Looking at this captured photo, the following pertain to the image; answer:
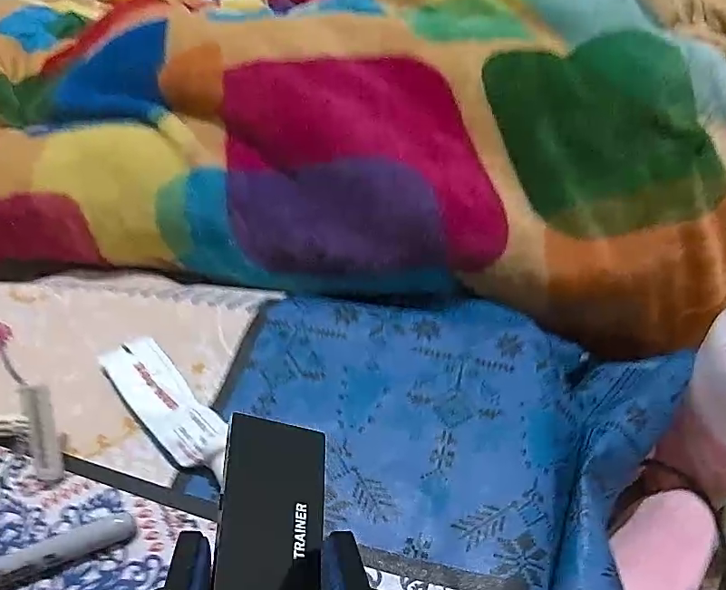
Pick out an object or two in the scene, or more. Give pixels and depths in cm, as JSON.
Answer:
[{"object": "pale disposable razor", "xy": [39, 431], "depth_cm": 19.6}, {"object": "slim black box", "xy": [270, 576], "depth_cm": 11.0}, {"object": "grey marker", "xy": [57, 545], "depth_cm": 17.2}]

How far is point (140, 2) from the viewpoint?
510 mm

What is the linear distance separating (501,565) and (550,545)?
0.023m

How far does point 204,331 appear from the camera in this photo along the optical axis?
254 mm

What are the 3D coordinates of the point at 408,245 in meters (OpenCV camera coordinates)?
(0.023, -0.026, 0.283)

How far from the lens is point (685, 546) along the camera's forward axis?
23.0cm

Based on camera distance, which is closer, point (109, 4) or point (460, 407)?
point (460, 407)

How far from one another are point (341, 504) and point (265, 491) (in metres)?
0.074

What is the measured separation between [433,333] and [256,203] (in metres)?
0.127

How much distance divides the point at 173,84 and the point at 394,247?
0.199 m

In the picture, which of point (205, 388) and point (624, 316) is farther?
point (624, 316)

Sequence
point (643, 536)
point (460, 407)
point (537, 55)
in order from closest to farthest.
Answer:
point (460, 407) → point (643, 536) → point (537, 55)

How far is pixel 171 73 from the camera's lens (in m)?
0.356

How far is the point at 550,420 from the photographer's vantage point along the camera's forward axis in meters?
0.216

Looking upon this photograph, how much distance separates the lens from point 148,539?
0.180 metres

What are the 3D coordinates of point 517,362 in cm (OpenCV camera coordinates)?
(6.7, 2.7, 23.4)

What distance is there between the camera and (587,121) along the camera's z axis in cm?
29.1

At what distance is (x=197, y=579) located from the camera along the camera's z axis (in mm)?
89
